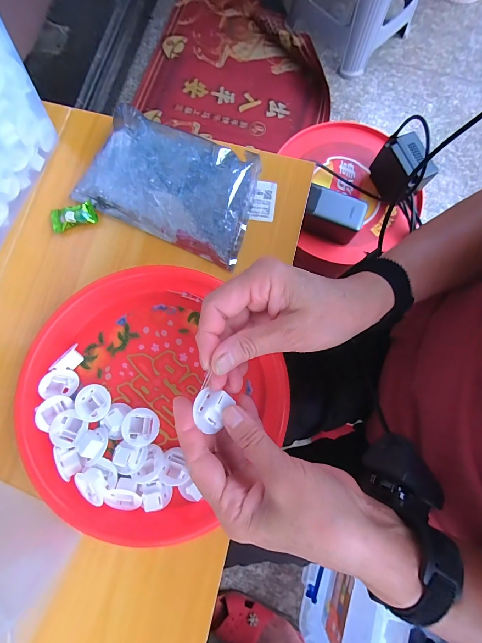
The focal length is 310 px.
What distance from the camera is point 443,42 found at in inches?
40.40

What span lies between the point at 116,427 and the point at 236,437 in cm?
13.7

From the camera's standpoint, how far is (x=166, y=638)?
0.372m

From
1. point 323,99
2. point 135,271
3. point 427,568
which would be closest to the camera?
point 427,568

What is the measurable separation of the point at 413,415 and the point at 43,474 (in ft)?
1.112

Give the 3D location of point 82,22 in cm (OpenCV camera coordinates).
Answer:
(-46.8, -87.9, 92.4)

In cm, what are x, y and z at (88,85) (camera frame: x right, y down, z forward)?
(-42.5, -65.8, 87.5)

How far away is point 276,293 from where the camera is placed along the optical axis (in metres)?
0.206

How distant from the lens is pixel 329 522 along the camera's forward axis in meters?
0.172

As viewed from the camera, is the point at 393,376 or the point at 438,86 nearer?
the point at 393,376

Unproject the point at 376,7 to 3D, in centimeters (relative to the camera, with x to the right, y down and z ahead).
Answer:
(37.5, -86.8, 86.8)

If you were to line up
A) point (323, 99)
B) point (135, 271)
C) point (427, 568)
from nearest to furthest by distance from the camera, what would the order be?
point (427, 568)
point (135, 271)
point (323, 99)

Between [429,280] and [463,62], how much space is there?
1223 mm

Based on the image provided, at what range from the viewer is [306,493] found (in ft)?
0.584

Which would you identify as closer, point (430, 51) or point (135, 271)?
point (135, 271)

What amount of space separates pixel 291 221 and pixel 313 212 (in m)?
0.077

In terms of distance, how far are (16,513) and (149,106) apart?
1076 mm

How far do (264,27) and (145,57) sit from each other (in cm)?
38.9

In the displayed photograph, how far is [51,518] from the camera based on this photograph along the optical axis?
0.264 meters

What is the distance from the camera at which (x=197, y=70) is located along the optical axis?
0.979m

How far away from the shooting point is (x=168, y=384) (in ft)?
1.009

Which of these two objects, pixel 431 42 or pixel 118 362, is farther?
pixel 431 42

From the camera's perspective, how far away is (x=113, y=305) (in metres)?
0.319
